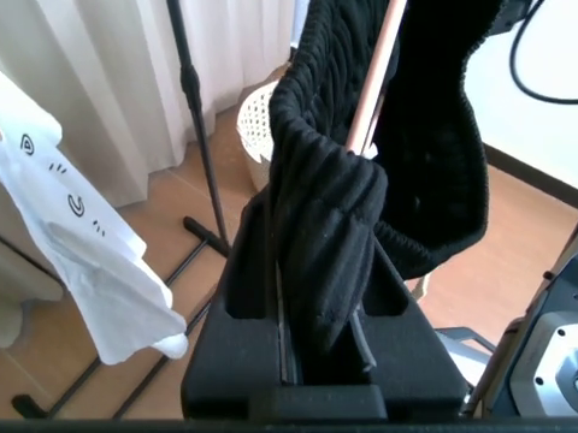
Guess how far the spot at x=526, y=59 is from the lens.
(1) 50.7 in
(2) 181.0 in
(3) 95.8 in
1
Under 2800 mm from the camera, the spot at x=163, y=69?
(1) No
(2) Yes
2
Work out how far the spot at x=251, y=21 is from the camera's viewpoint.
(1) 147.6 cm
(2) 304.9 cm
1
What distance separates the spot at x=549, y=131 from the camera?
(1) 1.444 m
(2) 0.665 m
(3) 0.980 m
1
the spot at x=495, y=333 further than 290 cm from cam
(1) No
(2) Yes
1
